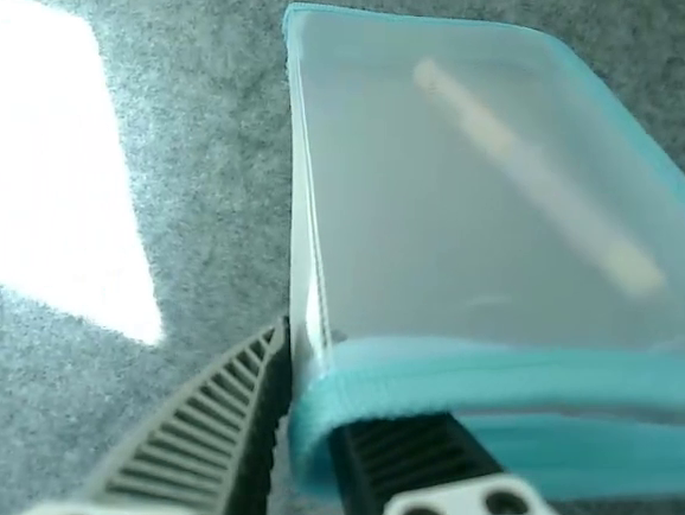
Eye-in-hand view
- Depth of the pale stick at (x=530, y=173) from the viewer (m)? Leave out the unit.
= 0.184
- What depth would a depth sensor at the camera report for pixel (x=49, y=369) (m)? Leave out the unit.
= 0.215
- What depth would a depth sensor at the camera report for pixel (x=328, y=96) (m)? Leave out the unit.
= 0.187
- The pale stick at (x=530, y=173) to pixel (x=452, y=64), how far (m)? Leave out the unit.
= 0.052
